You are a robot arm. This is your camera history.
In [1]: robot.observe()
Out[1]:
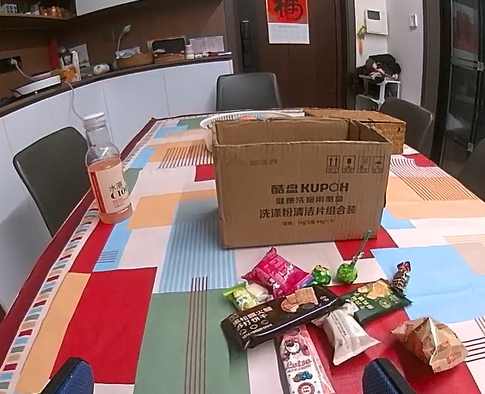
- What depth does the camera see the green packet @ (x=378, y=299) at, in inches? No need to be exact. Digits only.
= 13
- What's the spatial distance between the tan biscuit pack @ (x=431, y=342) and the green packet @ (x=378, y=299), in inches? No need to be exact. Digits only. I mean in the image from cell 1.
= 4
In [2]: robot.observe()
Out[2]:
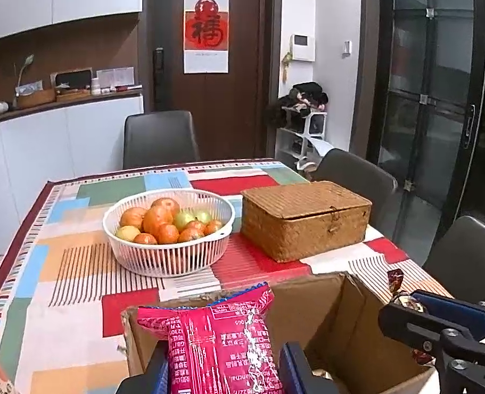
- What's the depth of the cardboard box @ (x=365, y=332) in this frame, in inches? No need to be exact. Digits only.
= 12
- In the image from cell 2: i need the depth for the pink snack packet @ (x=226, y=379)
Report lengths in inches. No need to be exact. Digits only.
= 4
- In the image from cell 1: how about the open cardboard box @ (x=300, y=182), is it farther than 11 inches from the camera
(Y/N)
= Y
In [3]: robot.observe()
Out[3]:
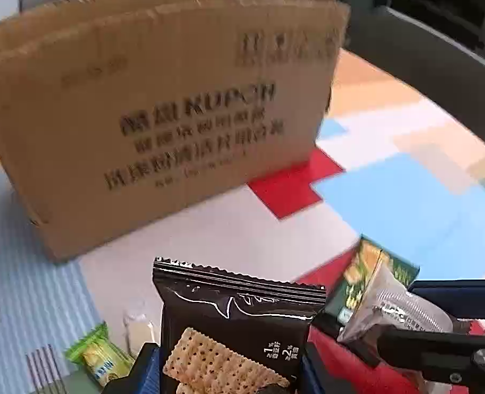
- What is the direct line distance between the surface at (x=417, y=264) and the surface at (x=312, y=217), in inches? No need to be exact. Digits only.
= 4
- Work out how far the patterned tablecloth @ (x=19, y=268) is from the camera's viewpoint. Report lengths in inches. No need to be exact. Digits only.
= 8
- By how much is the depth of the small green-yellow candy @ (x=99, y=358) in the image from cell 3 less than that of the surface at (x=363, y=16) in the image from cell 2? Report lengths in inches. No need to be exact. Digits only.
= 61
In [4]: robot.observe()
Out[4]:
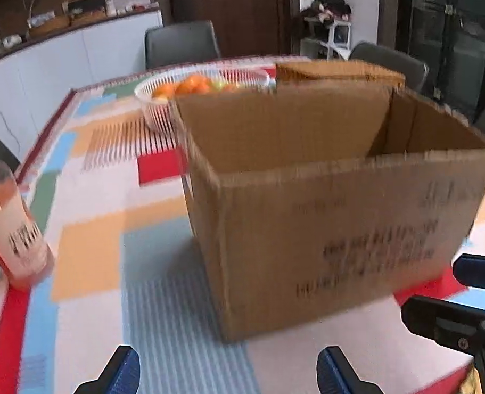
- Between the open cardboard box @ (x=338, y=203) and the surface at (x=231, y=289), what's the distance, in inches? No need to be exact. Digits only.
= 3
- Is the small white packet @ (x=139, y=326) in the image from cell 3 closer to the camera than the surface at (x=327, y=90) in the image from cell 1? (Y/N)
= Y
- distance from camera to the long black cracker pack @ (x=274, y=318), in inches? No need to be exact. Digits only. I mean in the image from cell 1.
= 12
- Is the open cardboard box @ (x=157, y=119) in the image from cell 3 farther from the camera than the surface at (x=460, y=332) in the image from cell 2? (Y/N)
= Y
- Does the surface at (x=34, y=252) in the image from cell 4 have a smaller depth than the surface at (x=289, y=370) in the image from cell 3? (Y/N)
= N
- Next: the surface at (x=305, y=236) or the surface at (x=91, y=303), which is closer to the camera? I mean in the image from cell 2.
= surface at (x=91, y=303)
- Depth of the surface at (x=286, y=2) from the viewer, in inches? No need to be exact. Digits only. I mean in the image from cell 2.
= 84
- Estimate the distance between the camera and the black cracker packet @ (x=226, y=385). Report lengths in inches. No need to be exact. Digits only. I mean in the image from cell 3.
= 4
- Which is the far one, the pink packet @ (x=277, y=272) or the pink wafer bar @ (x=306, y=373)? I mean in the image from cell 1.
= pink packet
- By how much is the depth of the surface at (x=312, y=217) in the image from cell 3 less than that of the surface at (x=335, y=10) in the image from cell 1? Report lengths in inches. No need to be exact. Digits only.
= 83
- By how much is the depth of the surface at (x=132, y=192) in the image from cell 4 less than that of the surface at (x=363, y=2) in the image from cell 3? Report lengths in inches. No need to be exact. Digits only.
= 37
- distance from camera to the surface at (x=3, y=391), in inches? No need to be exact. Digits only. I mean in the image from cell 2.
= 9
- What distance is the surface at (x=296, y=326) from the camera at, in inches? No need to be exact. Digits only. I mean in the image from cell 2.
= 13
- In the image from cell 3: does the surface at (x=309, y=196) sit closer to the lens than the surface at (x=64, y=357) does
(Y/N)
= N
